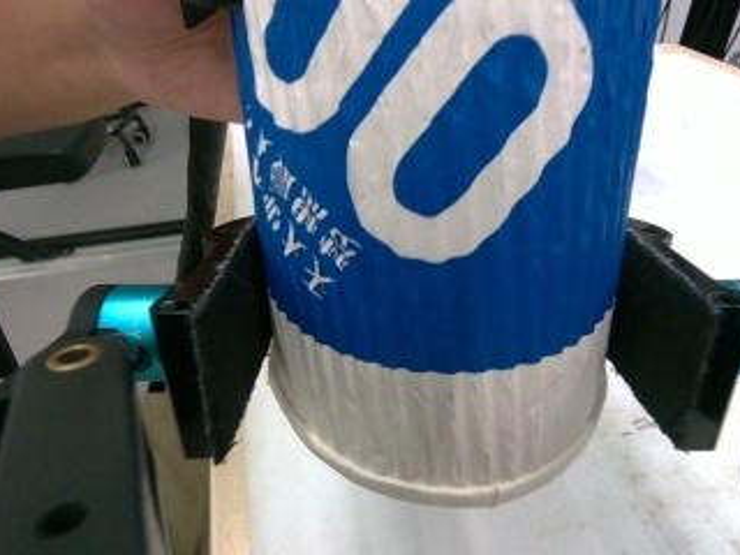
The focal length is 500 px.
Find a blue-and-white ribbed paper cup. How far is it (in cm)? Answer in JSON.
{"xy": [442, 114], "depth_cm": 6.3}
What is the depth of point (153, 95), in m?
0.20
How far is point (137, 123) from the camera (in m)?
2.09
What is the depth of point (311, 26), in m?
0.06
